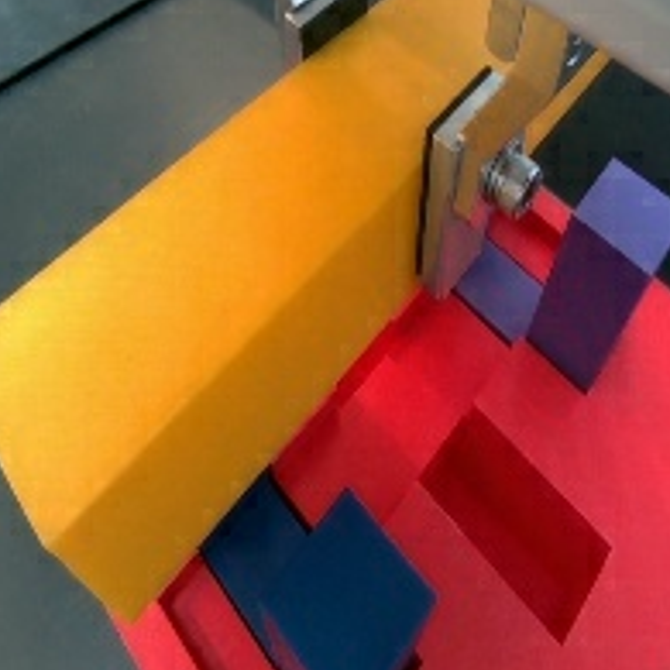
The distance between the lens and the point at (585, 668) is 168 millimetres.
The distance between the lens and the point at (599, 609) is 176 millimetres.
The distance between the lens and the point at (108, 537) is 88 millimetres.
The distance between the lens and the point at (5, 297) is 299 millimetres.
The distance between the lens and the point at (633, 225) is 177 millimetres.
The distance between the lens and the point at (479, 668) is 169 millimetres.
Judging by eye, the point at (12, 414) is 86 millimetres from the camera.
